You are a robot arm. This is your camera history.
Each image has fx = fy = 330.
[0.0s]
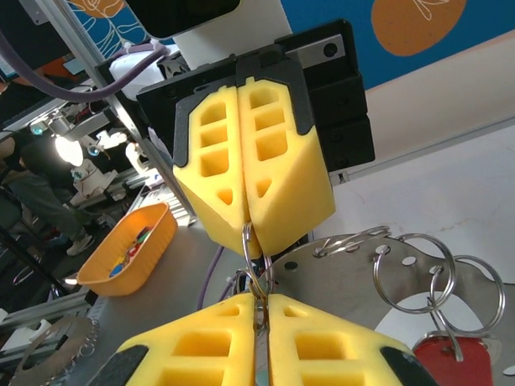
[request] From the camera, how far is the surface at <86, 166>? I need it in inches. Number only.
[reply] 48.8
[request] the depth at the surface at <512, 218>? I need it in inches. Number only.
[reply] 17.4
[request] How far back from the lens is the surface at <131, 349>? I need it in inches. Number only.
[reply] 2.5
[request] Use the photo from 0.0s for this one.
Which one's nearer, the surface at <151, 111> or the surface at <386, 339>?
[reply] surface at <386, 339>
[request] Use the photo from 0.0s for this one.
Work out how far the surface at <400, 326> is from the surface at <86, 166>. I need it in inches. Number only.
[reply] 47.3
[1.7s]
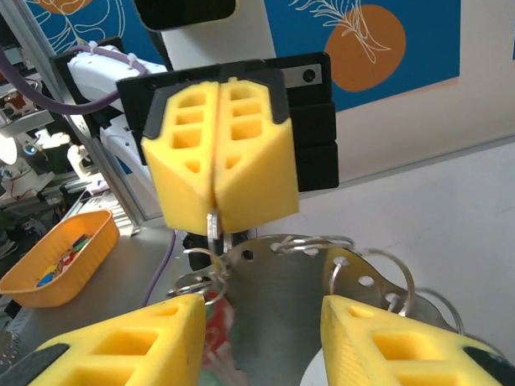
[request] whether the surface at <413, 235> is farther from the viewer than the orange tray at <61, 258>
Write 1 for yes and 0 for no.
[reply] 0
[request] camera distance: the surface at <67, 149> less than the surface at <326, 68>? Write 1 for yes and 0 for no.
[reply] 0
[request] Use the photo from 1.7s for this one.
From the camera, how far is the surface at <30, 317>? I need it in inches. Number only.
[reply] 25.0
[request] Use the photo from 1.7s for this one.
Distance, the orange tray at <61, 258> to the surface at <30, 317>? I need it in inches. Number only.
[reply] 6.2
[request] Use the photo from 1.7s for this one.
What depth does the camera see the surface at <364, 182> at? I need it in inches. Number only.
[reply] 27.4
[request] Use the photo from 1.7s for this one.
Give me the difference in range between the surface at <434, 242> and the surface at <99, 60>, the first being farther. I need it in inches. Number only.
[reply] 5.1
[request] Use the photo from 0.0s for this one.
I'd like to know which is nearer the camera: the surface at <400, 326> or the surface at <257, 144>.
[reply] surface at <257, 144>
